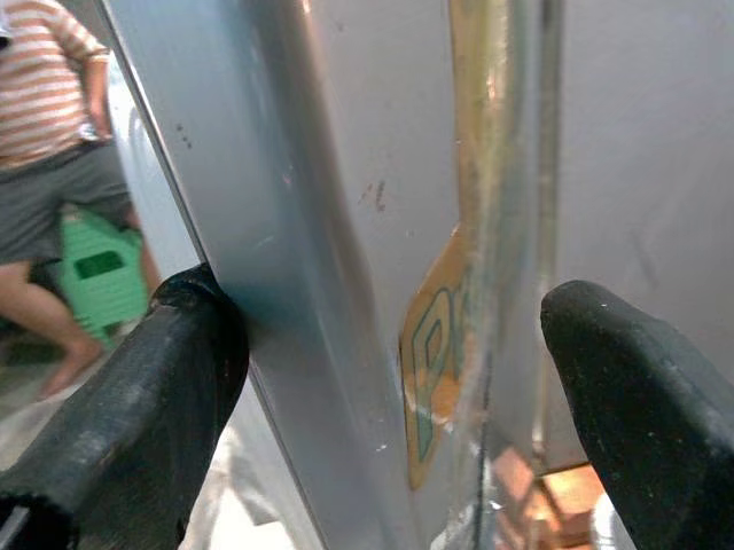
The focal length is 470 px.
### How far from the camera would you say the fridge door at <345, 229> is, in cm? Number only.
8.8

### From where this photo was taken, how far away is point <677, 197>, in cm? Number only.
51.4

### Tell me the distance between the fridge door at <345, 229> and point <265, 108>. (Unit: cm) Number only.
2.7

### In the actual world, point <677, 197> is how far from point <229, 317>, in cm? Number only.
57.6

